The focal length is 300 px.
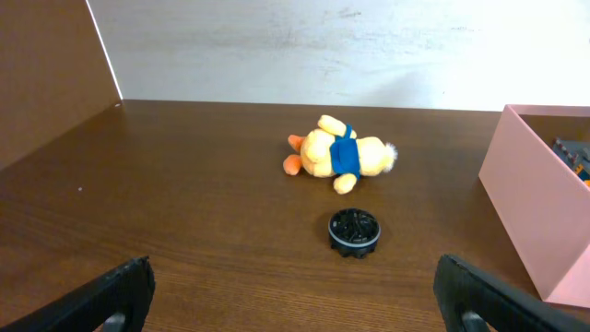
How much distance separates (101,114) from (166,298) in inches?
20.26

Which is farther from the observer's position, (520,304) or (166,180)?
(166,180)

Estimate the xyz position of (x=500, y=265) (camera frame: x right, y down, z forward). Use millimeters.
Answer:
(195, 94, 284)

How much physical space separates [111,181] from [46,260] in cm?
13.8

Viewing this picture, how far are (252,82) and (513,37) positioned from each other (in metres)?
0.47

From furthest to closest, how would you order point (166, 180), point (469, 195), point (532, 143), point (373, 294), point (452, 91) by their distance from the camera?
point (452, 91) → point (166, 180) → point (469, 195) → point (532, 143) → point (373, 294)

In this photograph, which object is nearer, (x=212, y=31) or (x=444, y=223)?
(x=444, y=223)

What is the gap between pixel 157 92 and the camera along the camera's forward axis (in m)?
0.67

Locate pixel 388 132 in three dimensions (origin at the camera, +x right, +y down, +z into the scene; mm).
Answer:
(156, -58, 508)

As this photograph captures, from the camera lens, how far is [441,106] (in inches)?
22.59

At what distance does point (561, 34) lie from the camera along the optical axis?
474 mm

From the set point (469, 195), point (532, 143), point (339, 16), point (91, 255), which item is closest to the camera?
point (532, 143)

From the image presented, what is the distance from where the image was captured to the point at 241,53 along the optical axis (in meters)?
0.58

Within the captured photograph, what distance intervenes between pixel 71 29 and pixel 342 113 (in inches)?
21.14

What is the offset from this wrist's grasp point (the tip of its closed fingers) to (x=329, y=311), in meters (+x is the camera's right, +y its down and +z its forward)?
(0.029, 0.089, 0.158)

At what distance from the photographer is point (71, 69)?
1.850 feet

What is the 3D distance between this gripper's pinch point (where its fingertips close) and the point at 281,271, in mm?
205

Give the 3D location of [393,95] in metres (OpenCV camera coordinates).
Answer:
(0.186, -0.138, 0.577)

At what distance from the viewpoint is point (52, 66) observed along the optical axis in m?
0.53

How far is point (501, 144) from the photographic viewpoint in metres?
0.35

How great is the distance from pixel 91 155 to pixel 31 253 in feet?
0.68

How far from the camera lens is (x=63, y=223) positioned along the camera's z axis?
14.00 inches

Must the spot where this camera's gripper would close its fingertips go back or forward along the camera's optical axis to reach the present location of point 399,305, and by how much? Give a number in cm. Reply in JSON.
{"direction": "forward", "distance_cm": 16.0}

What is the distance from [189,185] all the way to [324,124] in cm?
20.0

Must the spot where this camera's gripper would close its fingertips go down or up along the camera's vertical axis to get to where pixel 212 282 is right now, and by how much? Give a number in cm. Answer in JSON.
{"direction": "down", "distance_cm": 7.5}

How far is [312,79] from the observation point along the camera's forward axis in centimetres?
58.5

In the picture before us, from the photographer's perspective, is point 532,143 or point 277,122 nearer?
point 532,143
